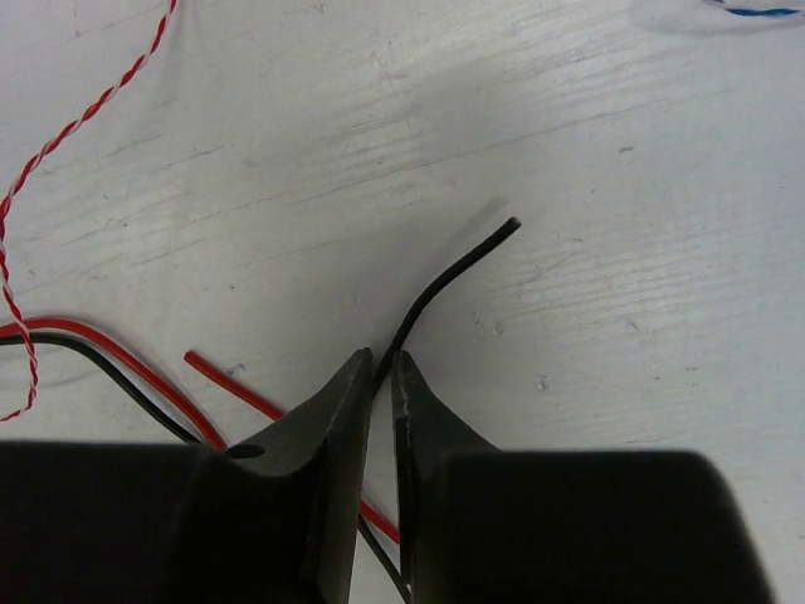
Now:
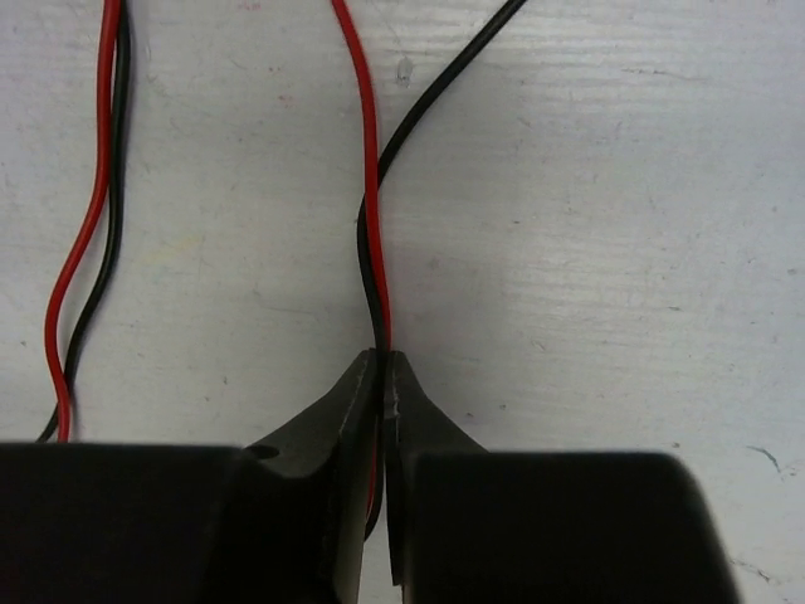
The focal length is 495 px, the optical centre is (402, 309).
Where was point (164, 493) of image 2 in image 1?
on the gripper
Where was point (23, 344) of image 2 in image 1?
out of view
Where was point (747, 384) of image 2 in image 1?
out of view
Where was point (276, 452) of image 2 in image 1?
on the gripper
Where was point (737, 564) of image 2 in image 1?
on the gripper
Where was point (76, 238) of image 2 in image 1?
out of view
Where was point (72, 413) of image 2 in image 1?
out of view
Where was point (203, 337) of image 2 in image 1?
out of view
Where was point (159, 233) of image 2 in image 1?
out of view
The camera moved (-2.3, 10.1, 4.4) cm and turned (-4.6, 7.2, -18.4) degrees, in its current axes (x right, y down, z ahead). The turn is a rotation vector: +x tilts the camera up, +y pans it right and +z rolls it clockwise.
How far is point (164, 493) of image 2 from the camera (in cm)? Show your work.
Same point in image 1: it moves with the camera, so can't triangulate
Depth by eye ≈ 3.5 cm
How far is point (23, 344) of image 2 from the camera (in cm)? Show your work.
Same point in image 1: out of view, so can't triangulate
Depth by eye ≈ 16.4 cm
